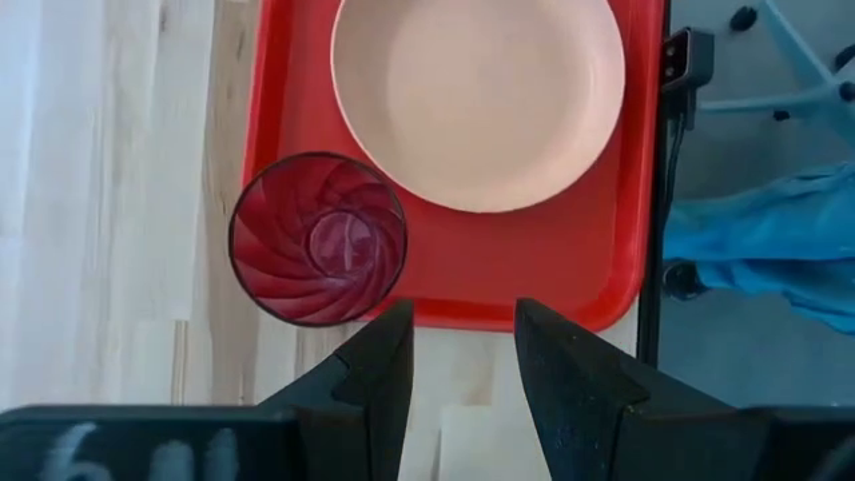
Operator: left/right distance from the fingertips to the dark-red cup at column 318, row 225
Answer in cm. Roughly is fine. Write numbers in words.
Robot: Seven centimetres to the left.
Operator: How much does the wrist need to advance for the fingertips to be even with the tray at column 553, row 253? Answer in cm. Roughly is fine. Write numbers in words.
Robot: Twenty-eight centimetres.
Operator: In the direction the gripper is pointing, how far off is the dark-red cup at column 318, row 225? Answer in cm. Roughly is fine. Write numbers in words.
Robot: Thirteen centimetres.
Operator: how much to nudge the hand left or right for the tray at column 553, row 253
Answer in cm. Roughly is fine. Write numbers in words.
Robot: Ten centimetres to the right.
